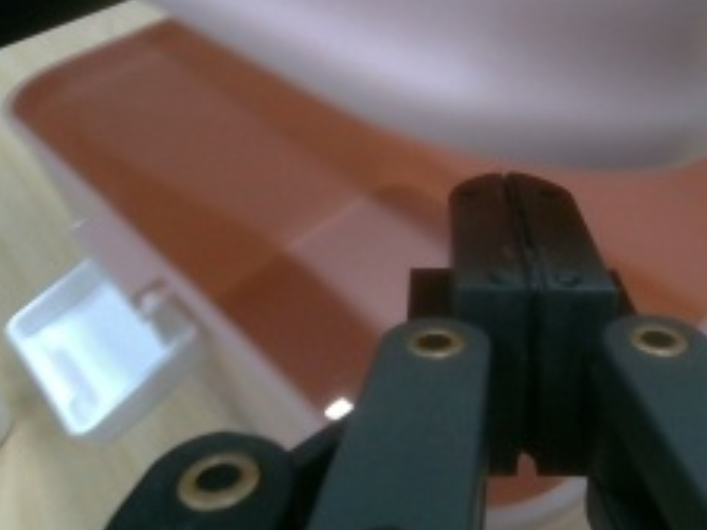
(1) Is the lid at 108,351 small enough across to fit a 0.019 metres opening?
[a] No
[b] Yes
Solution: [a] No
